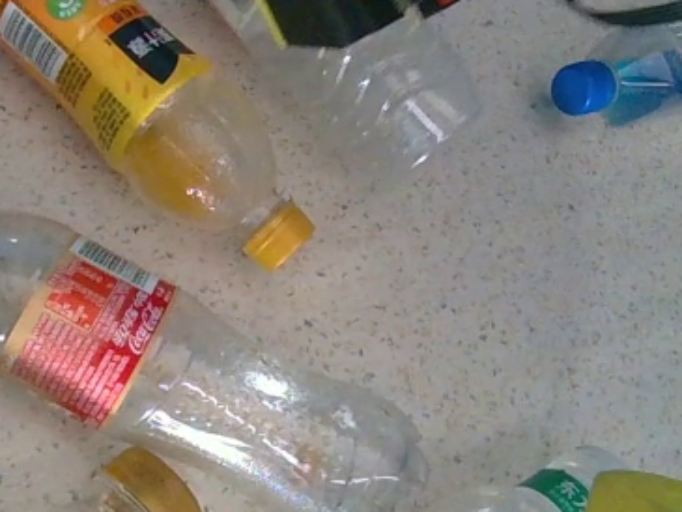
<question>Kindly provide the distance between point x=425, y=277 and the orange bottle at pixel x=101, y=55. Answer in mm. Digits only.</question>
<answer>195</answer>
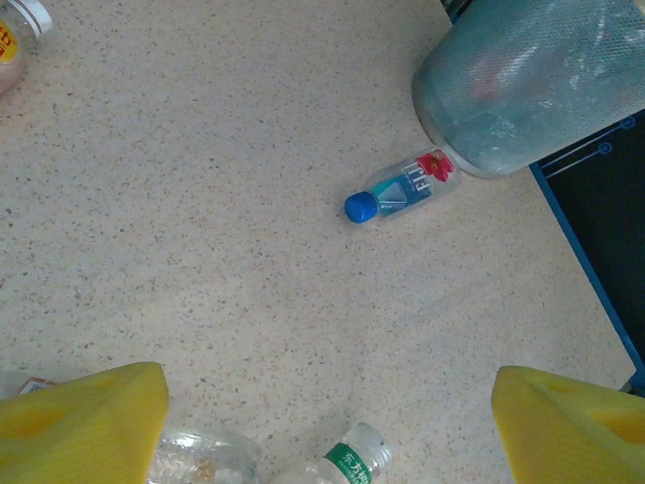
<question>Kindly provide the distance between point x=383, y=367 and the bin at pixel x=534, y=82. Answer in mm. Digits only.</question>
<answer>340</answer>
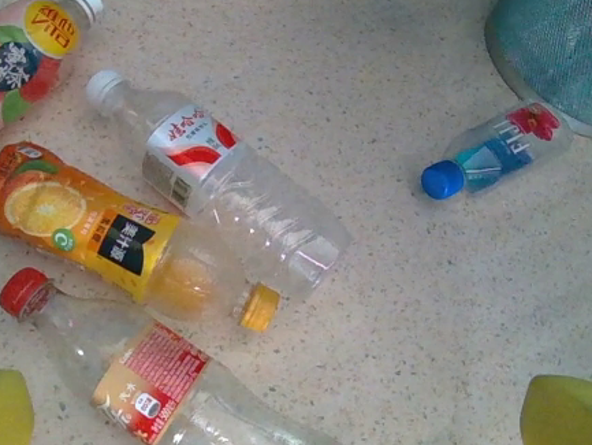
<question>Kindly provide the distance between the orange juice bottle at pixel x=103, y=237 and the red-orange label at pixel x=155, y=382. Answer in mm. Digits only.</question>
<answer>95</answer>
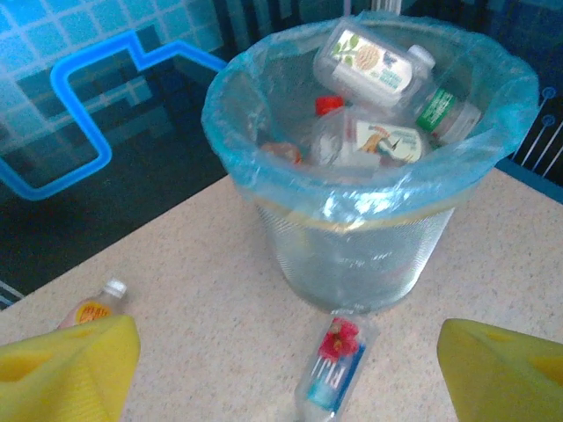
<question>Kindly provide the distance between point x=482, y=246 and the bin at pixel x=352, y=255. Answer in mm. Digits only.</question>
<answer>292</answer>
